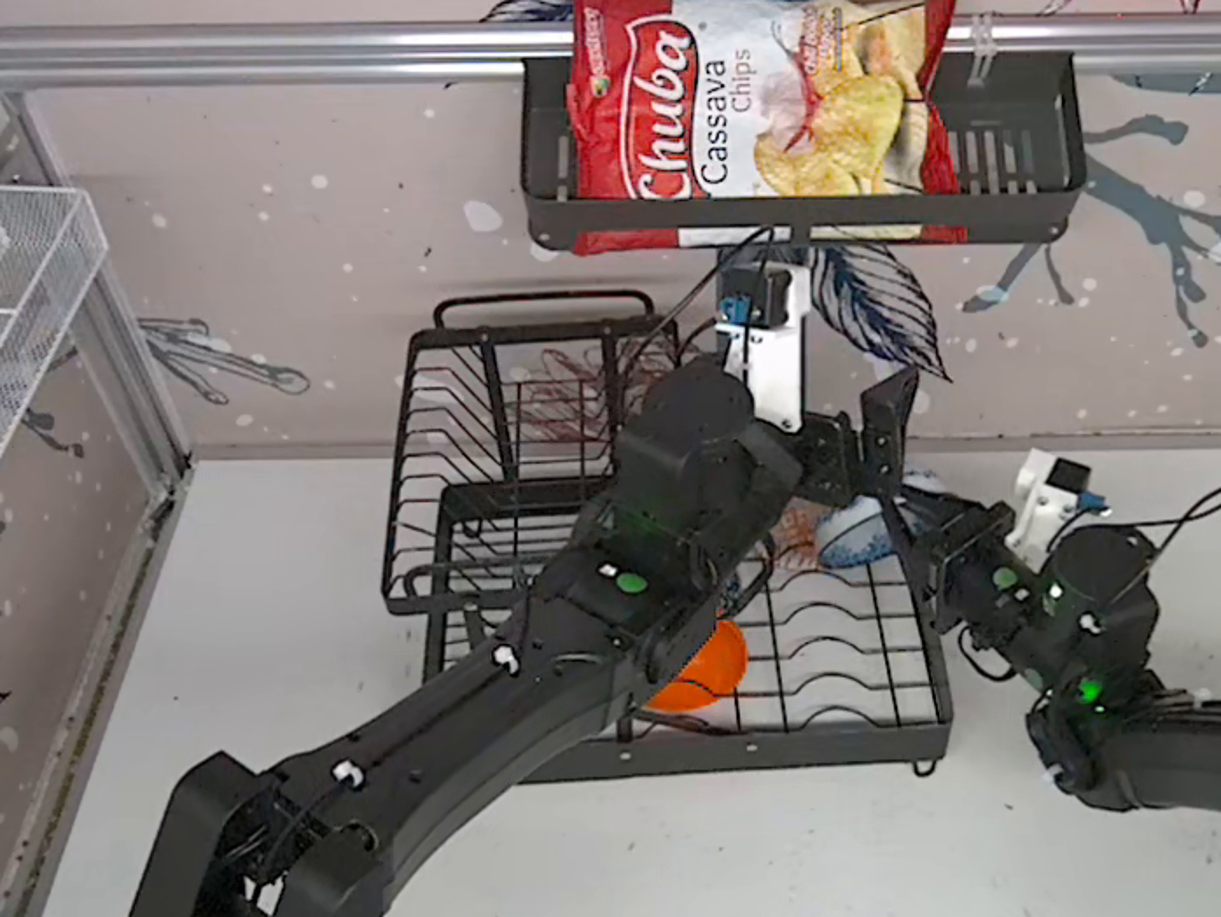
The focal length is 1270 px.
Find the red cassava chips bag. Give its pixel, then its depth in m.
(674, 95), 0.905 m
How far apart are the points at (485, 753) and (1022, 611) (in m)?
0.369
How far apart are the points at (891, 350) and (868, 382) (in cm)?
3.9
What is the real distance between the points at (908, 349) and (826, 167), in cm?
35.0
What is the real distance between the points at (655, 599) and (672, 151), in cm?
40.9
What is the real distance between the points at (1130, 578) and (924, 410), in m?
0.536
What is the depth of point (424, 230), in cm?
112.1
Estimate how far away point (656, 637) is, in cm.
64.1
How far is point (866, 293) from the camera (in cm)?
118.9
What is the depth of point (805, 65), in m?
0.885
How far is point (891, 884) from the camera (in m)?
0.945
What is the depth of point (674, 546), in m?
0.654
